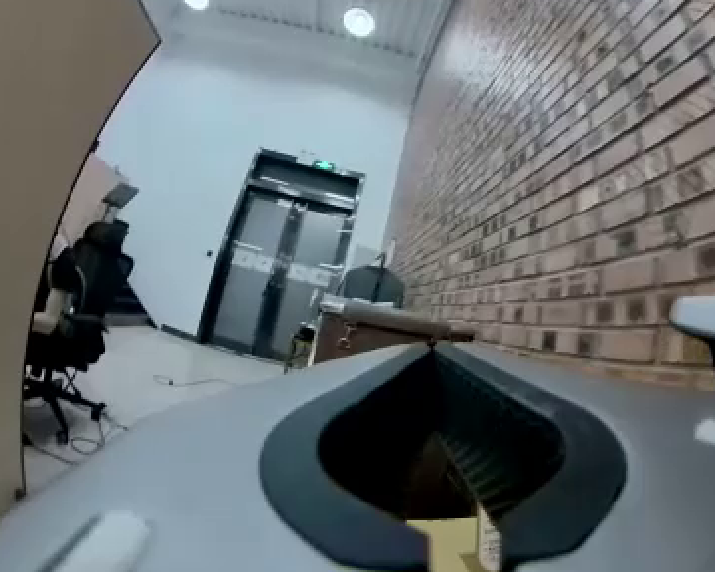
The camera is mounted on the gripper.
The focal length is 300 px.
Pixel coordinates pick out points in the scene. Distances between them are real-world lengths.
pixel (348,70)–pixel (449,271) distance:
17 ft.
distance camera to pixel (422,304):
6 ft.
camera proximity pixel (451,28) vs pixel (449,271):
Pixel (449,271).
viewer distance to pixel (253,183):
15 ft.
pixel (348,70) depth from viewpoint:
15 ft.
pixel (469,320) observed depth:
3 ft.
